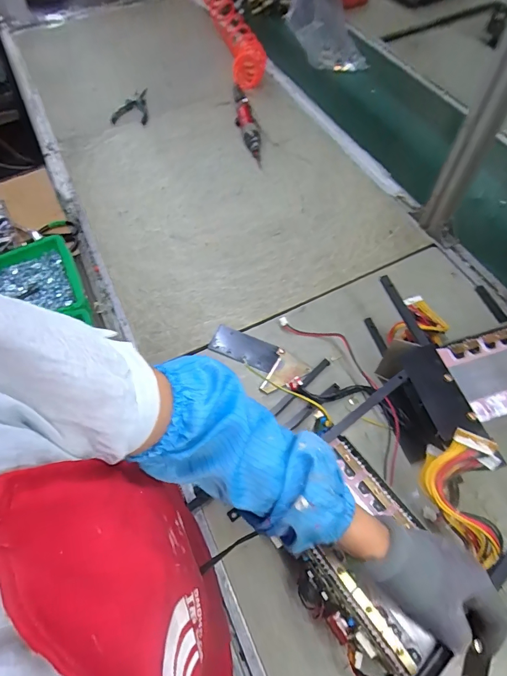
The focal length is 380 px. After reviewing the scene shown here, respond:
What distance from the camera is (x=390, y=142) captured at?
1133mm

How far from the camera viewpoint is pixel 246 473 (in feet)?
1.014

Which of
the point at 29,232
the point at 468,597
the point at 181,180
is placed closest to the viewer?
the point at 468,597

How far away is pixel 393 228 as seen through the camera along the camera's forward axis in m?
0.772

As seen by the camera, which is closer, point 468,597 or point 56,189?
point 468,597

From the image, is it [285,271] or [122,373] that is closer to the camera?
[122,373]

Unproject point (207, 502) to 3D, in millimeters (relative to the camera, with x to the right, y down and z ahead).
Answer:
(-65, 233, 542)

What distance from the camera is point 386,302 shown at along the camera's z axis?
688 millimetres

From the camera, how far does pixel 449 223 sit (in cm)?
75.3

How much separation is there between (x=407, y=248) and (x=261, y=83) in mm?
611

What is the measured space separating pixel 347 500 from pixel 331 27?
1201 mm

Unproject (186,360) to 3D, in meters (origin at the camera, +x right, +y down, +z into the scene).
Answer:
(-0.057, 0.019, 0.327)

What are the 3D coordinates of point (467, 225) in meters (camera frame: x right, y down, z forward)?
(0.421, -0.221, 0.754)

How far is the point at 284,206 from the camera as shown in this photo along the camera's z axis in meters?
0.820

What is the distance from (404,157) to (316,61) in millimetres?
368

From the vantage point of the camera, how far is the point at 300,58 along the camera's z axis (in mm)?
961

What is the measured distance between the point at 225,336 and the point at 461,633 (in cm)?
49.1

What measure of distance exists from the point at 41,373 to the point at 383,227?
0.732 metres

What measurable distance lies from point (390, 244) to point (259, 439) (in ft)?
1.900

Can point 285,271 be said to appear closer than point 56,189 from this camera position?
Yes

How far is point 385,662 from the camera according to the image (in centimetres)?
35.9

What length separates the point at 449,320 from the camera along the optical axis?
66.8 cm

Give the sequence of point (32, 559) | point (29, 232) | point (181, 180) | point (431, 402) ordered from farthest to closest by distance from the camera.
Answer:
point (181, 180), point (29, 232), point (431, 402), point (32, 559)
